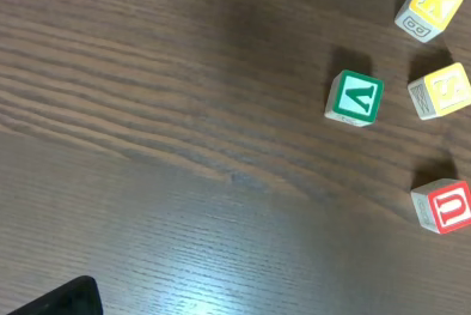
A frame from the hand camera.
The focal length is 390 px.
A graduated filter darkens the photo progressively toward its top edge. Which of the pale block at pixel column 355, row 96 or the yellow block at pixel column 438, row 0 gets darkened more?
The yellow block
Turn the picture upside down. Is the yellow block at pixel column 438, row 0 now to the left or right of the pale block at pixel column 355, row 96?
Left
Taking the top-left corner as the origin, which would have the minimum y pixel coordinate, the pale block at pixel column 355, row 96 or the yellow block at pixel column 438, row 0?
The yellow block
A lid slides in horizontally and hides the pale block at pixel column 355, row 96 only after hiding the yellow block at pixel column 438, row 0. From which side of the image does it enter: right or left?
Right
